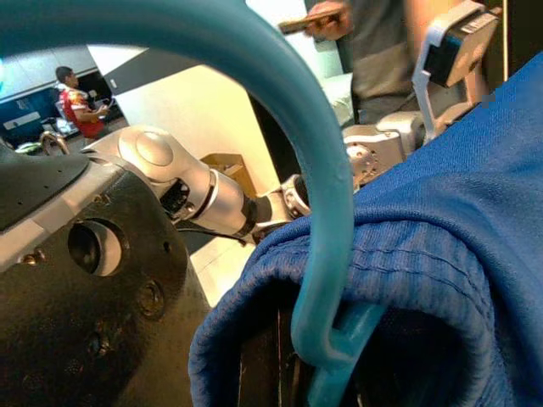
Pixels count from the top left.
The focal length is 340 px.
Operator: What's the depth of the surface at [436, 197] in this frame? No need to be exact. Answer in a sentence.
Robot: The surface at [436, 197] sits about 8 centimetres away.
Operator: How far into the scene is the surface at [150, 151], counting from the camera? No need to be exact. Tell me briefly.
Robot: Somewhere near 33 centimetres.
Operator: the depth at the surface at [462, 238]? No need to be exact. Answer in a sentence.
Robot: It's 7 centimetres away.
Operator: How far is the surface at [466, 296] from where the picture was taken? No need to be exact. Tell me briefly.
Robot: 6 centimetres.
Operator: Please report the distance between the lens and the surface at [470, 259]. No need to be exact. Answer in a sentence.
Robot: Its depth is about 7 centimetres.
